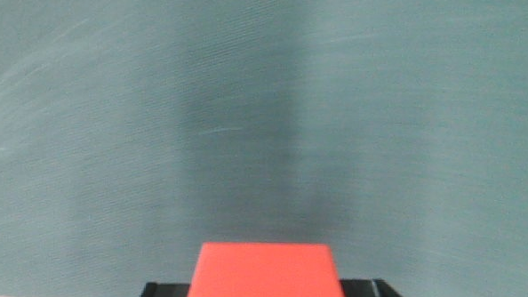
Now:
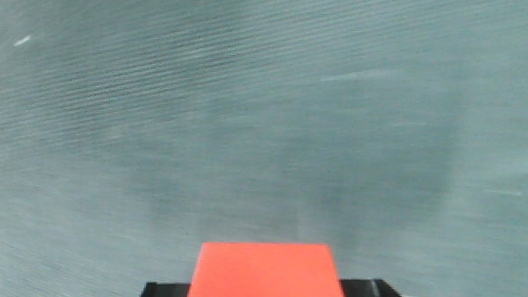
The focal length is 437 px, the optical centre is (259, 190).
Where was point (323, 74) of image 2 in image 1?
out of view
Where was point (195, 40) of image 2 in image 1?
out of view
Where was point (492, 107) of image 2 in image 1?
out of view
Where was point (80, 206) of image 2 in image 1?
out of view
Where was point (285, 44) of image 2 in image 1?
out of view
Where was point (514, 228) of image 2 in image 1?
[20, 92]
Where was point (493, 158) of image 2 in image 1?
out of view
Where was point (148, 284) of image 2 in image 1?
on the gripper
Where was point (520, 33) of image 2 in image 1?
out of view
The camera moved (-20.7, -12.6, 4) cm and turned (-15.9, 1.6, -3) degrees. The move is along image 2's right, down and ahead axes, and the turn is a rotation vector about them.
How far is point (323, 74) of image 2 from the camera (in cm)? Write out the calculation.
Same point in image 1: out of view, so can't triangulate
Estimated depth: about 13.7 cm
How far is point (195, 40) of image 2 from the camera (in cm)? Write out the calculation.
Same point in image 1: out of view, so can't triangulate
Estimated depth: about 13.4 cm
